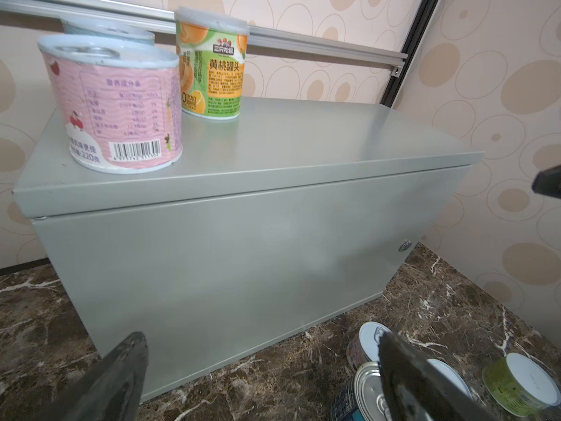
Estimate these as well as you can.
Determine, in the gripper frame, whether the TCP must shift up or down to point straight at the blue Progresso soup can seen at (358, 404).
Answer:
down
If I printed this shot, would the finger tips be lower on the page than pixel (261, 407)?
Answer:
no
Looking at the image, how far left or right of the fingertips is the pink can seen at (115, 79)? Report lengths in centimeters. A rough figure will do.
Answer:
8 cm left
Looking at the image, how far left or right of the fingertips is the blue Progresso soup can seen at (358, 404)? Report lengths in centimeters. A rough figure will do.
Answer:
12 cm right
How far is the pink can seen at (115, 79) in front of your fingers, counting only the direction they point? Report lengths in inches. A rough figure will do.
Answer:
3 in
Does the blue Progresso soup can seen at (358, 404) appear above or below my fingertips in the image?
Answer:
below
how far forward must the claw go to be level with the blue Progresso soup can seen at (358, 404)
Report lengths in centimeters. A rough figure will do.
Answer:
10 cm
